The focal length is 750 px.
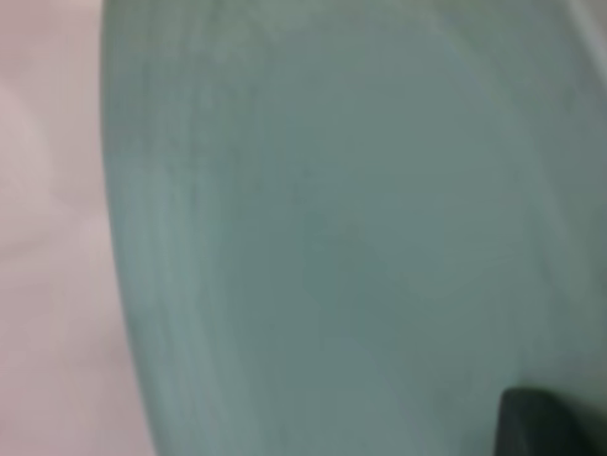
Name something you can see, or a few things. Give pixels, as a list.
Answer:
- green plate [385,240]

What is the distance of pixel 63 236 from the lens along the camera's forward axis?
44.4 centimetres

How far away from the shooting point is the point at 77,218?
447 mm

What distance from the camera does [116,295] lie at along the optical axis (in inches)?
16.67

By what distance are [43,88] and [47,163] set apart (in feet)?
0.180

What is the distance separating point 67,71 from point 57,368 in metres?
0.194

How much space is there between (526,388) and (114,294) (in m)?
0.333

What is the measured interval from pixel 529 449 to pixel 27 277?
0.388m

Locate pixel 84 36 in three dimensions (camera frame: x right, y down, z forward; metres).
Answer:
(-0.142, -0.124, 0.492)

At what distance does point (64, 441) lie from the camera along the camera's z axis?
15.69 inches

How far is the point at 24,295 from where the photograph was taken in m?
0.435

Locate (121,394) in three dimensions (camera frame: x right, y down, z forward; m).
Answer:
(-0.099, 0.091, 0.402)

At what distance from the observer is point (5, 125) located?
48.2cm

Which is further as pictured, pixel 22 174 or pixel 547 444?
pixel 22 174

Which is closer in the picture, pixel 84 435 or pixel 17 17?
pixel 84 435

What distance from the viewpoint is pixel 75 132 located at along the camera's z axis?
46.8 centimetres

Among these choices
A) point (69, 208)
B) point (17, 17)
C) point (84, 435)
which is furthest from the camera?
point (17, 17)

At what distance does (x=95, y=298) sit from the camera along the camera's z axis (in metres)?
0.426
